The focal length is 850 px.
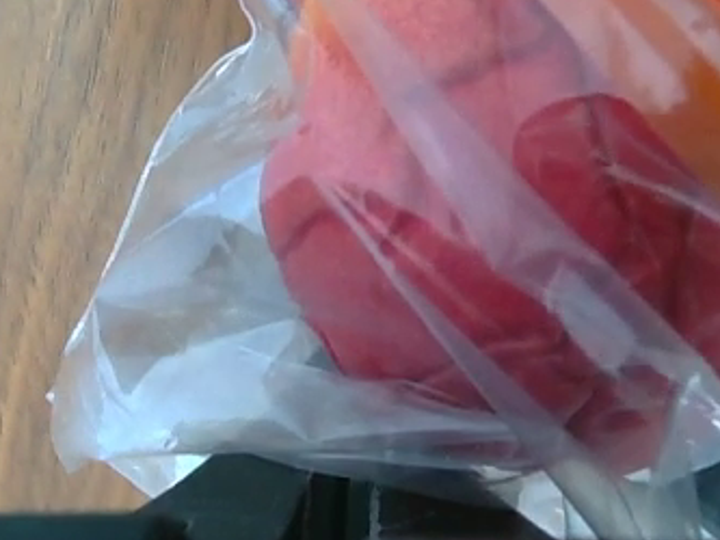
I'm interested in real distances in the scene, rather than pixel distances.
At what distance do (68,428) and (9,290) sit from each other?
27 mm

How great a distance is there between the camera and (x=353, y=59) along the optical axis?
0.080 metres

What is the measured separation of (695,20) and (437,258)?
3.1 centimetres

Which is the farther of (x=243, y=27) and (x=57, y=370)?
(x=57, y=370)

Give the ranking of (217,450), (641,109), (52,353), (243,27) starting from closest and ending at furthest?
1. (641,109)
2. (217,450)
3. (243,27)
4. (52,353)

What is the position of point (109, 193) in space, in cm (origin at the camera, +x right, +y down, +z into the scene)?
(-4.1, -1.3, 14.2)

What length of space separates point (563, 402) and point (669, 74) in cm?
3.4

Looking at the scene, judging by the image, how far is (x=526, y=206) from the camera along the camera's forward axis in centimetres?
7.6

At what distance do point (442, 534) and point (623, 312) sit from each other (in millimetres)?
26

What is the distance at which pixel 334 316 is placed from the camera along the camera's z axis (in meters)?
0.088

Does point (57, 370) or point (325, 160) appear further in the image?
point (57, 370)

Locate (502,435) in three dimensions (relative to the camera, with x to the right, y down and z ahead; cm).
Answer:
(1.5, 1.7, 8.6)

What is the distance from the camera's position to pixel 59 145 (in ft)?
0.452

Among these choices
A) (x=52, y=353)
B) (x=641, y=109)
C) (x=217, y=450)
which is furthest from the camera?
(x=52, y=353)

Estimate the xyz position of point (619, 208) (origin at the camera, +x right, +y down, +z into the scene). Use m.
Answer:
(0.023, -0.006, 0.074)

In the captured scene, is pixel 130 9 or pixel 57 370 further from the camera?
pixel 57 370

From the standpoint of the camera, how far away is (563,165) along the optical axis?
0.074 metres

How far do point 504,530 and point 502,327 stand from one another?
0.018m

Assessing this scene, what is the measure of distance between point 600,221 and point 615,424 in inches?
0.90

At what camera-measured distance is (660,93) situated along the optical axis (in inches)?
2.69

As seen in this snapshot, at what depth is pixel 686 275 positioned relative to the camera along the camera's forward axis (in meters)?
0.076

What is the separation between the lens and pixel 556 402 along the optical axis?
0.273 ft

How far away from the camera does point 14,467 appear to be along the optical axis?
17.6 cm
